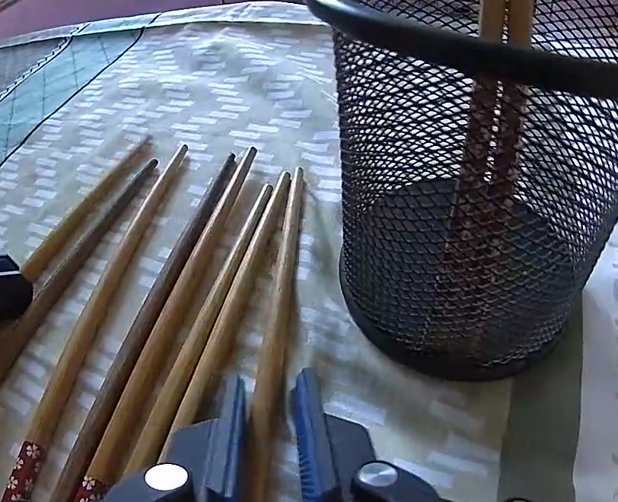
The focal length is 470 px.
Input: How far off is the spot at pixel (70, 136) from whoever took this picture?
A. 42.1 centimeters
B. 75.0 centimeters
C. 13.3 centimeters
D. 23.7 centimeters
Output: D
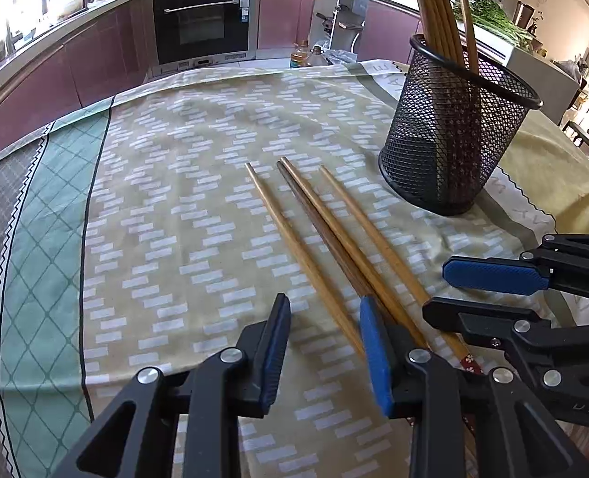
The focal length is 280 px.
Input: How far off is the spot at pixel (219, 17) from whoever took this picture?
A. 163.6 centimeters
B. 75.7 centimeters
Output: A
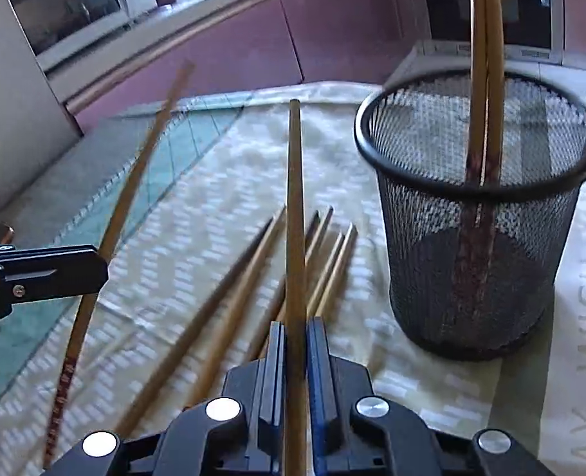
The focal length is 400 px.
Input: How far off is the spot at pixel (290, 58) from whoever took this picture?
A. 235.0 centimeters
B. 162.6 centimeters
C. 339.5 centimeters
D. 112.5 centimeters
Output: D
